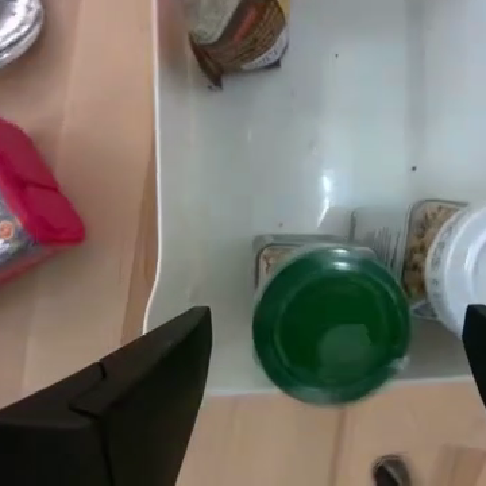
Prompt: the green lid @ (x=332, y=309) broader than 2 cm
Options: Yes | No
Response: Yes

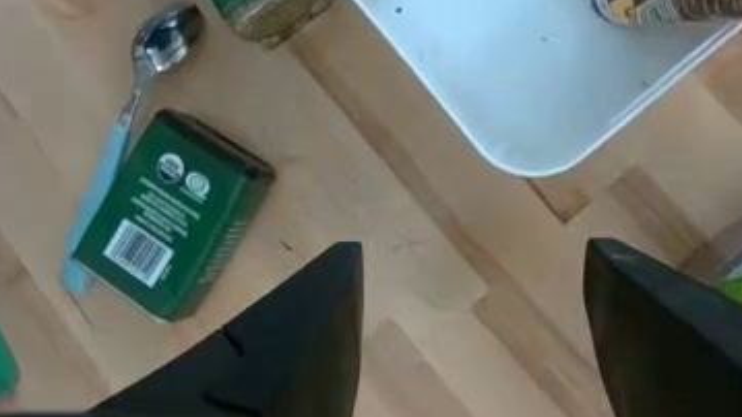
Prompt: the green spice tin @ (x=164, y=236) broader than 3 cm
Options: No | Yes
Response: Yes

